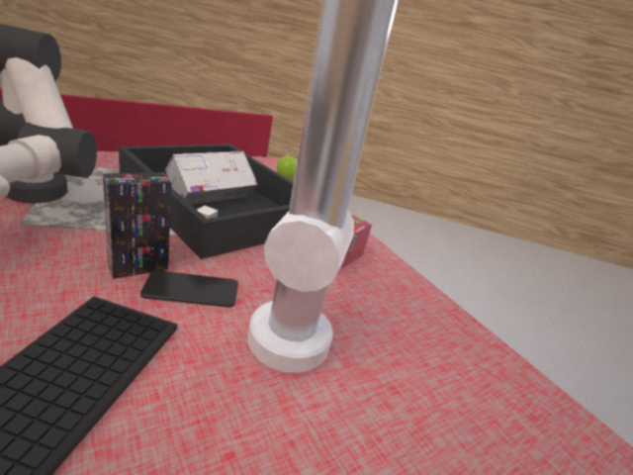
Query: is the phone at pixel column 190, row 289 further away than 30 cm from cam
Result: Yes
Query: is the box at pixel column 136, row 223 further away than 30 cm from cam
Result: Yes
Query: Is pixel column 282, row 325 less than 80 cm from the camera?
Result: Yes
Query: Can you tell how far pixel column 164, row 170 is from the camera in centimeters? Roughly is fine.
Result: 97
